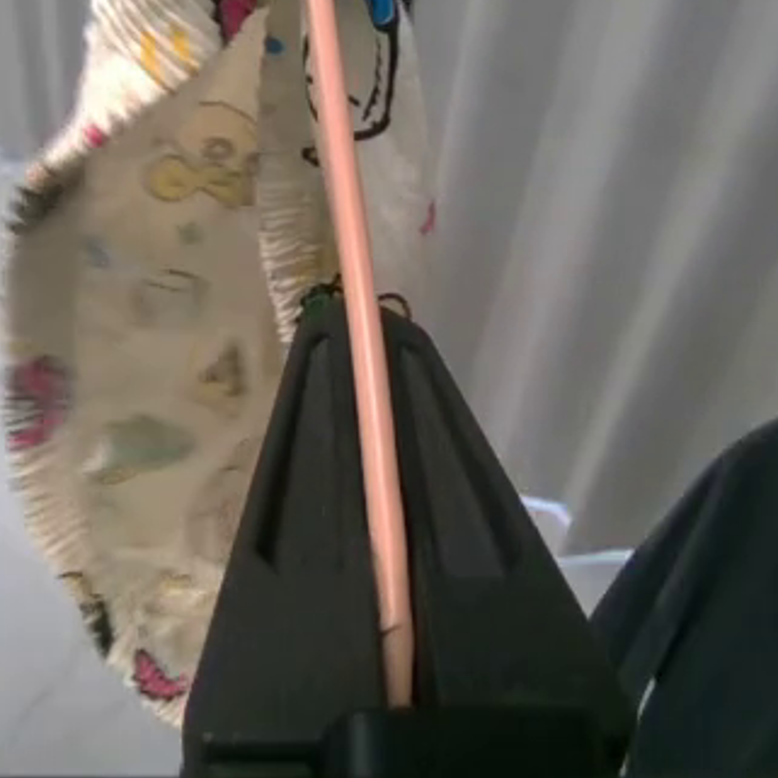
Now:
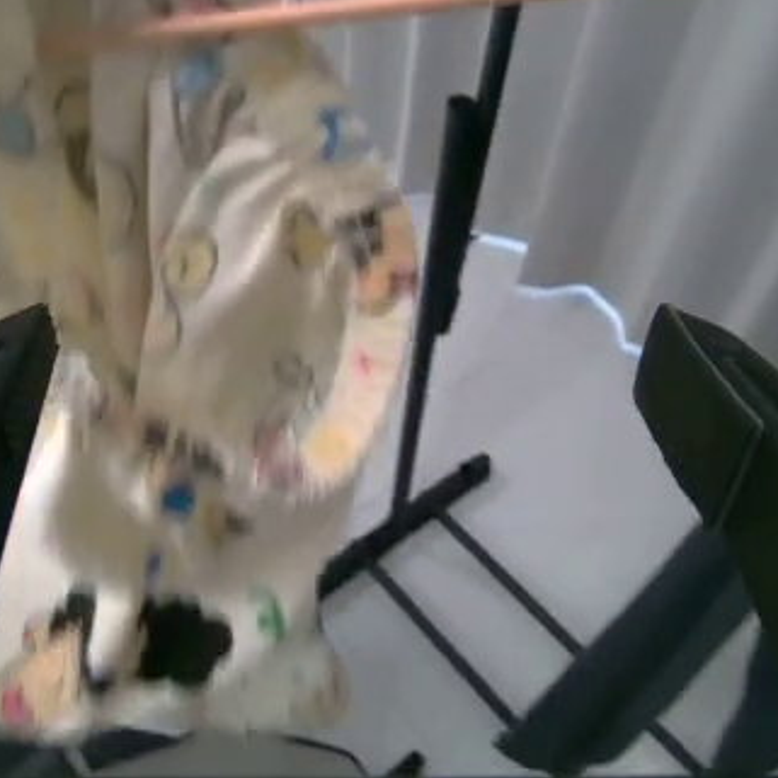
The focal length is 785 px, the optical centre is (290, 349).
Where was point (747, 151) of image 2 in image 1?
[577, 312]
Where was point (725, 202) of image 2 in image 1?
[564, 356]
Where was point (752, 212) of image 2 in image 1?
[587, 364]
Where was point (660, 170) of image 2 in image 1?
[506, 329]
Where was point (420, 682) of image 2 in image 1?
out of view
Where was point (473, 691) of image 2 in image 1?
out of view
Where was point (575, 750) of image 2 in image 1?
out of view
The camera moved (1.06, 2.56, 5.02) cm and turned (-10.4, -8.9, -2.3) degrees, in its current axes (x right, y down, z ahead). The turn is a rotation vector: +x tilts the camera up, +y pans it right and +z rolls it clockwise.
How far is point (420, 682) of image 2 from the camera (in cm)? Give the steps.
Same point in image 1: out of view, so can't triangulate
Depth ≈ 107.1 cm
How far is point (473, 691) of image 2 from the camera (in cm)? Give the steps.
Same point in image 1: out of view, so can't triangulate
Depth ≈ 105.8 cm
